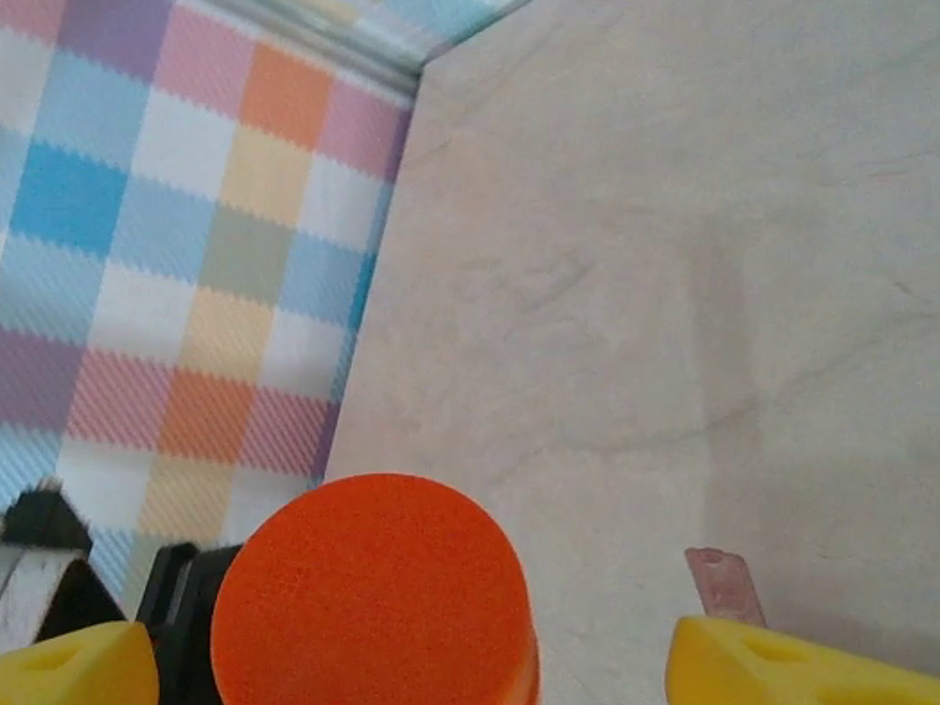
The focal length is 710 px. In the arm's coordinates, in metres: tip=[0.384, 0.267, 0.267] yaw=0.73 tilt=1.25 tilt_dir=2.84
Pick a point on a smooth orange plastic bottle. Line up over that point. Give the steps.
Smooth orange plastic bottle: at (377, 653)
Spot straight below the gripper: (438, 660)
Offset right in the picture: about -0.007 m
Offset up in the picture: about 0.001 m
Picture right, in the arm's axes = (cos(yaw), sin(yaw)) = (cos(0.73), sin(0.73)) = (0.745, 0.667)
Picture up, in the arm's axes = (-sin(yaw), cos(yaw)) = (-0.667, 0.745)
Move = offset right * picture right + offset up * picture up = -0.007 * (0.745, 0.667) + 0.001 * (-0.667, 0.745) = (-0.006, -0.004) m
Target = tip + move = (0.384, 0.267) + (-0.006, -0.004) = (0.378, 0.263) m
Length of the move = sqrt((-0.006)^2 + (-0.004)^2) = 0.007 m
Lined up before moving (within 0.02 m)? 0.007 < 0.02, so yes
